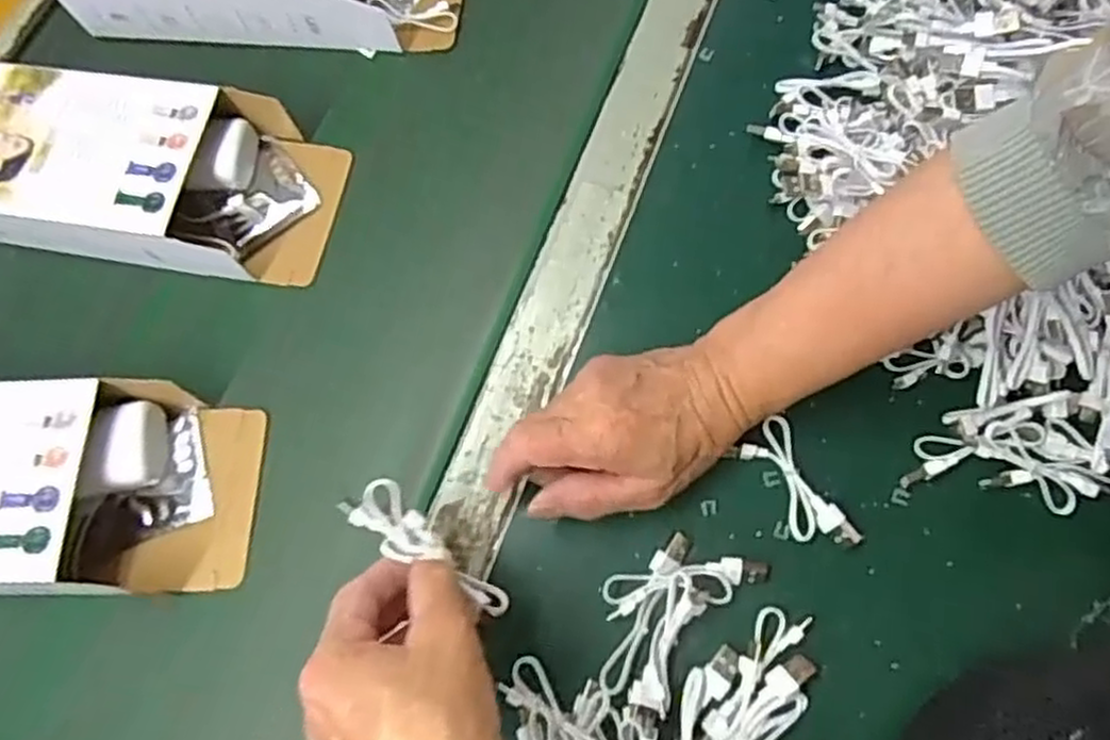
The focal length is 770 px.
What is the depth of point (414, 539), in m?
0.349
